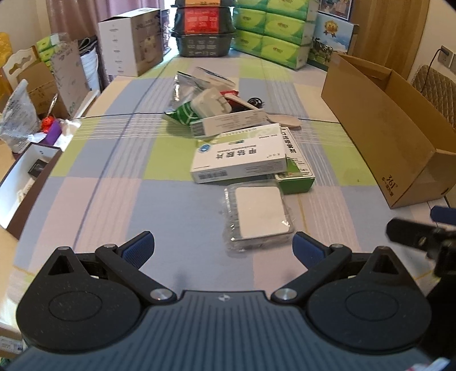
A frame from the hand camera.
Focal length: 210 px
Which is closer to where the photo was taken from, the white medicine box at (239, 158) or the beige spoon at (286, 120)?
Should be the white medicine box.
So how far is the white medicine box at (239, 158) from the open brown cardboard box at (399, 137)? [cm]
About 25.9 cm, straight-line.
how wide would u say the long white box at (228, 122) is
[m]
I'd say 0.029 m.
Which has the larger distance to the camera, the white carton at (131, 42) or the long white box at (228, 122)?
I think the white carton.
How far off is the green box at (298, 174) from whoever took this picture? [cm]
Estimated at 27.3 cm.
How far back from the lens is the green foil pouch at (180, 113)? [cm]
Somewhere near 33.8 cm.
